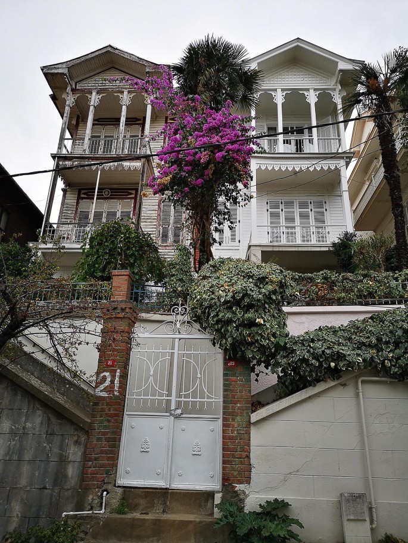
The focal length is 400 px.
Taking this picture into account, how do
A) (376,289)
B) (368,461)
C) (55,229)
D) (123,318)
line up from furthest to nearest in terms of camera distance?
1. (55,229)
2. (376,289)
3. (123,318)
4. (368,461)

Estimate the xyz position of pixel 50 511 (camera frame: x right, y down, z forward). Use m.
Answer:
(-2.12, 3.32, 5.58)

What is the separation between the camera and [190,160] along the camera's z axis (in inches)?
392

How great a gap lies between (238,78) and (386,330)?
878 centimetres

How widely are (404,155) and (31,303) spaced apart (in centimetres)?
1322

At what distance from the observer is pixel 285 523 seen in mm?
5160

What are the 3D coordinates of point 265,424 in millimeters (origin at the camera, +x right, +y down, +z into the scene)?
(907, 2258, 5961)

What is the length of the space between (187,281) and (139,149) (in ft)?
33.4

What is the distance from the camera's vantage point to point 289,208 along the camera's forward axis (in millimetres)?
16500

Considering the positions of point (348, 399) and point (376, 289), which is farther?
point (376, 289)

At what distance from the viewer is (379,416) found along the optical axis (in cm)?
597

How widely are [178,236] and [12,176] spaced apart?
993cm

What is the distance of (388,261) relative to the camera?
1210 cm

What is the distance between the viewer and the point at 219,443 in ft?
19.7

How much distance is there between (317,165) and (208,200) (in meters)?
6.97

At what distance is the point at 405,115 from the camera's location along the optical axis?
1233 centimetres

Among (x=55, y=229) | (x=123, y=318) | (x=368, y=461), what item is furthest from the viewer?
(x=55, y=229)

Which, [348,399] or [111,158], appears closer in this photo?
[348,399]

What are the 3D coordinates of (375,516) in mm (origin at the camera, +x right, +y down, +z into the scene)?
(2336, 3338, 5492)

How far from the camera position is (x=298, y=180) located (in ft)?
53.5

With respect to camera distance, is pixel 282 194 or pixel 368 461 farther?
pixel 282 194

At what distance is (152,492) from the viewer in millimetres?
5836

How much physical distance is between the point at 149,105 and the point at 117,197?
4.11 metres
